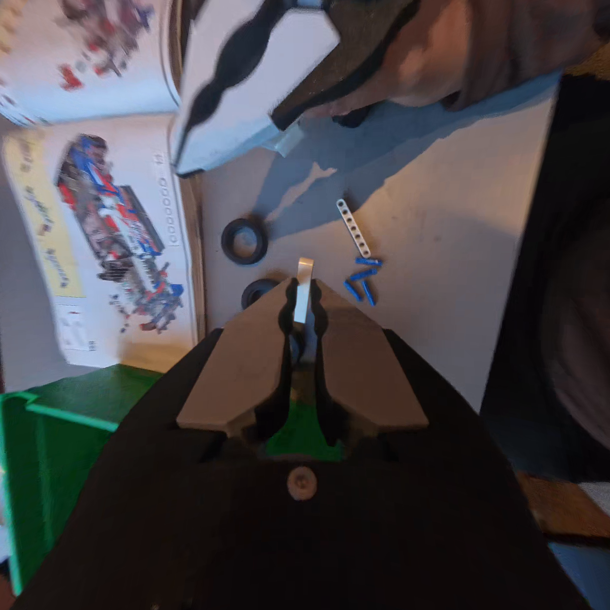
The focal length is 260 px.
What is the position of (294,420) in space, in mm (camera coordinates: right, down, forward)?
(-10, 104, 230)

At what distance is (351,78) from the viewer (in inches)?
4.39

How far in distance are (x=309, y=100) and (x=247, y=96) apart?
3.0 cm

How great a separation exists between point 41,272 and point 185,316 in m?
0.206

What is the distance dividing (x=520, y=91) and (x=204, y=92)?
0.230 metres

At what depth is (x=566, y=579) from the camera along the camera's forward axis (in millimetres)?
42

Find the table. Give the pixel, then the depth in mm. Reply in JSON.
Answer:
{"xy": [429, 264], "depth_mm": 224}

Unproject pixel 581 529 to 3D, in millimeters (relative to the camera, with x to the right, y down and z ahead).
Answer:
(605, 491, 560)

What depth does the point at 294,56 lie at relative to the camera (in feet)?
0.366

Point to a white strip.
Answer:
[303,294]

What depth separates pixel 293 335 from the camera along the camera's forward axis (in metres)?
0.238

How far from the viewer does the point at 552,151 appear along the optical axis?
0.261 metres

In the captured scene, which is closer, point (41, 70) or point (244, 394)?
point (244, 394)

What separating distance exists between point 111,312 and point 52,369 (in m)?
0.145

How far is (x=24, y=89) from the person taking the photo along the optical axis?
23.3cm

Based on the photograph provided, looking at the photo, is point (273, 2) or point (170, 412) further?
point (273, 2)

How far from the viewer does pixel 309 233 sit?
0.790 feet

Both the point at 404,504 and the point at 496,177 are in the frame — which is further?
the point at 496,177

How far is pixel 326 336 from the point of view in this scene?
9.3 cm
